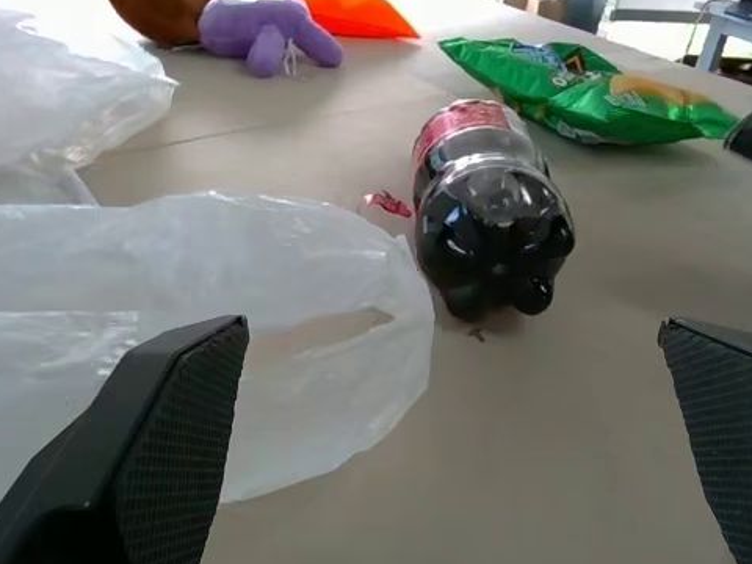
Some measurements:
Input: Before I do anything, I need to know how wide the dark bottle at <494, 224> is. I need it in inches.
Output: About 2.2 inches.
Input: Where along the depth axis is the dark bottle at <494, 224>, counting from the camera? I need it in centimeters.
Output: Depth: 22.3 centimeters.
